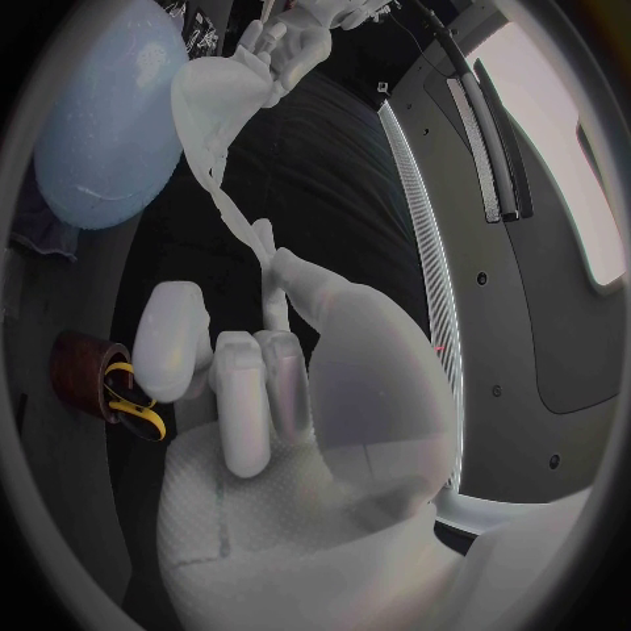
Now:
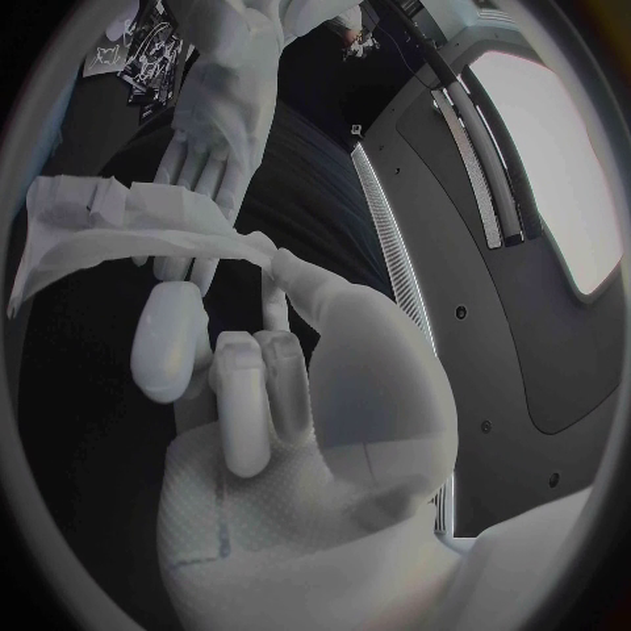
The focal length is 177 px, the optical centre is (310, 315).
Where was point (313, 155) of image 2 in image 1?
[340, 118]
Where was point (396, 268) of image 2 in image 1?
[422, 228]
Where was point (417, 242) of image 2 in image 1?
[443, 205]
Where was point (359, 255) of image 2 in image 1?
[386, 216]
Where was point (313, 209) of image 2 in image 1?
[342, 173]
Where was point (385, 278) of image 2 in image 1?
[412, 238]
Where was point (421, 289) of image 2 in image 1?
[445, 252]
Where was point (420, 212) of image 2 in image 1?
[447, 175]
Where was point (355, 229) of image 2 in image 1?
[382, 190]
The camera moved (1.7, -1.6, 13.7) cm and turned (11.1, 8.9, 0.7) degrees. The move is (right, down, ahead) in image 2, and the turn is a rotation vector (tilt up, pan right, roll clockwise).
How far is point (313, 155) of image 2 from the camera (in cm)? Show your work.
Match in image 1: (340, 118)
Lens distortion: too large to triangulate
Estimated depth ~ 138.8 cm
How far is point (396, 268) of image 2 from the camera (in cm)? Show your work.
Match in image 1: (422, 228)
Lens distortion: too large to triangulate
Estimated depth ~ 141.0 cm
